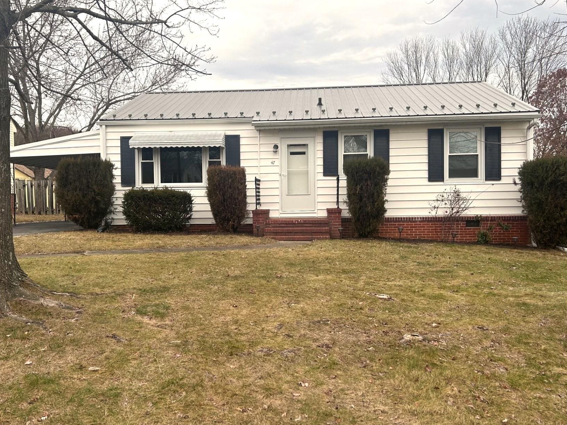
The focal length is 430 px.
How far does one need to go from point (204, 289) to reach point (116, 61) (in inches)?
186

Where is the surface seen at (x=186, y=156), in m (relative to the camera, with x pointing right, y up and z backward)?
(-2.79, 1.63, -12.33)

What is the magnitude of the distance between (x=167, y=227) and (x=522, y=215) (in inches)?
364

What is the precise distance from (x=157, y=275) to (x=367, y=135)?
749 centimetres

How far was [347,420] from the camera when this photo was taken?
2748mm

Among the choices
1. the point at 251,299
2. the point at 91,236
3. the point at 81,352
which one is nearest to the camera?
the point at 81,352

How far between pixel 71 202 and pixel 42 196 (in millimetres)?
9147

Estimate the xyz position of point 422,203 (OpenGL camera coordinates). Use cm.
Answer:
(369, 24, -1158)

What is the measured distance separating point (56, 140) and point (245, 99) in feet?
19.2

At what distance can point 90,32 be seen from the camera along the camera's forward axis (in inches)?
199

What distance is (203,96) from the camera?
48.2 feet

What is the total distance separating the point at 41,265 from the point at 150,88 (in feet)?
55.5

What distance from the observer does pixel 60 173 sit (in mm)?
11265

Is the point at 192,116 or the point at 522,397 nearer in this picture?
the point at 522,397

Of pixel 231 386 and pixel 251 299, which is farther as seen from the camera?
pixel 251 299

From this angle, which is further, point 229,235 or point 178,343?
point 229,235

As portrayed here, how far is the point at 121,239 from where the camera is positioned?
996 cm

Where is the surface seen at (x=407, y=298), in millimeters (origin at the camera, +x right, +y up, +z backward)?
(1541, -1077, -5411)

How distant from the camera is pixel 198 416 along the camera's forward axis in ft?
9.00

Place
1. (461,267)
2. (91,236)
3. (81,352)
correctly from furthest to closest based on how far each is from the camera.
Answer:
(91,236) → (461,267) → (81,352)

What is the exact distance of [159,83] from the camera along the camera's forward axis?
864 inches

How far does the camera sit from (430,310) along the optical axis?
16.2 ft

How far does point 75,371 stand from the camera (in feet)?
10.8
